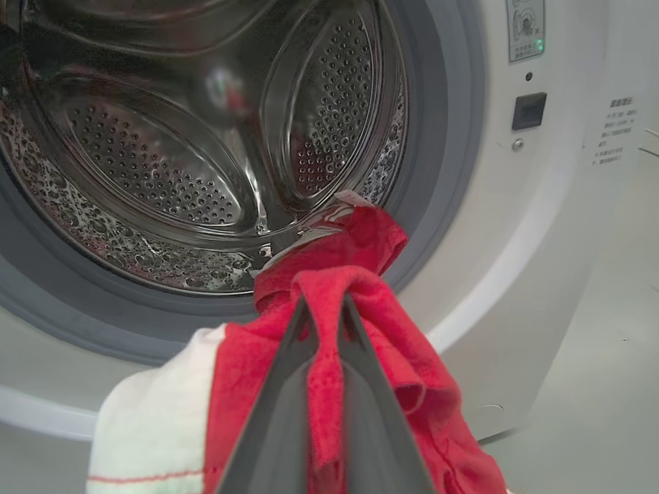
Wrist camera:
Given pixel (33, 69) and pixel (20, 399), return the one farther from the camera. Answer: pixel (33, 69)
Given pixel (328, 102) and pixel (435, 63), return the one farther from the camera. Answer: pixel (328, 102)
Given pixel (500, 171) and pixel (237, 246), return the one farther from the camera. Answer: pixel (237, 246)
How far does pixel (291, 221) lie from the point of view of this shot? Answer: ~24.1 in
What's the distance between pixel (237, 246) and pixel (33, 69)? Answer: ~14.1 in
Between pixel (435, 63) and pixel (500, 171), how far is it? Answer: ~3.7 in
